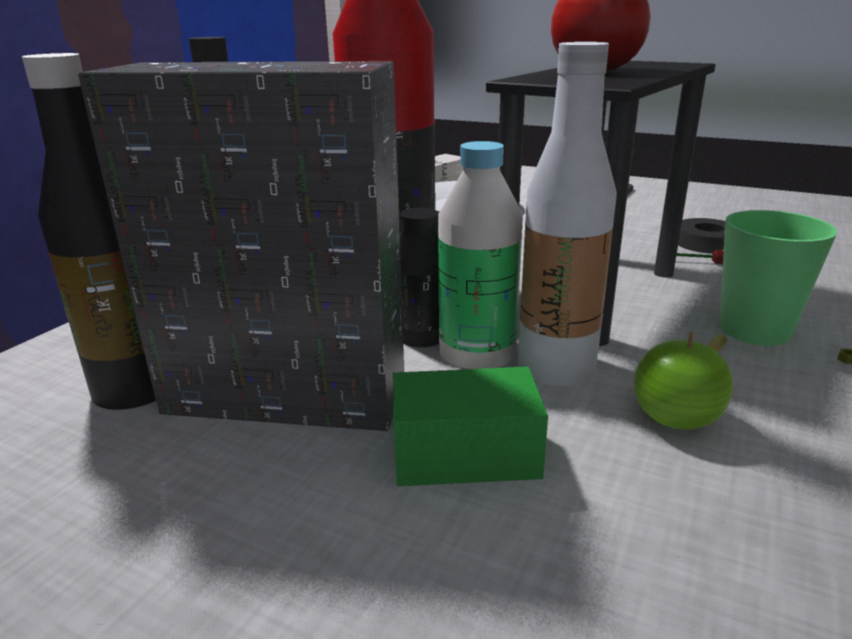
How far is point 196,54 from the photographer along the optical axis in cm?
54.2

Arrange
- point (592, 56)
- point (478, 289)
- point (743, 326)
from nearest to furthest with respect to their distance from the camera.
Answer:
point (592, 56)
point (478, 289)
point (743, 326)

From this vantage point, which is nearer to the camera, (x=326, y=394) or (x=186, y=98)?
(x=186, y=98)

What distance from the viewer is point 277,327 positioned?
15.97 inches

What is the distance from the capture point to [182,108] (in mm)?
352

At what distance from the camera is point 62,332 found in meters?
0.568

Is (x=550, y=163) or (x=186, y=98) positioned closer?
(x=186, y=98)

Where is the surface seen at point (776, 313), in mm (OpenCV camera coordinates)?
(276, -5, 509)

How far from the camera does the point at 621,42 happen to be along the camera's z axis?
498mm

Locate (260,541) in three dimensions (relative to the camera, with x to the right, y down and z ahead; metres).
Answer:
(-0.088, 0.118, 0.344)

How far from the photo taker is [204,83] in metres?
0.345

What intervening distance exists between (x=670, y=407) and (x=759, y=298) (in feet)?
0.549

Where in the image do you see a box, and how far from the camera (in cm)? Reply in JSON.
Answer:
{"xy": [258, 234], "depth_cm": 37.9}

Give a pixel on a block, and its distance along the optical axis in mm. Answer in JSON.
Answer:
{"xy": [468, 426], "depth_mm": 364}

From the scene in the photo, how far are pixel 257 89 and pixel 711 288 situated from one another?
18.78 inches

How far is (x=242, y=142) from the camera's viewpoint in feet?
1.168

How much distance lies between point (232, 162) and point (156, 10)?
64.4cm

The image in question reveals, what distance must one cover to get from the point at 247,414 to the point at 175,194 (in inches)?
6.06

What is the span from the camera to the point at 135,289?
0.409 metres
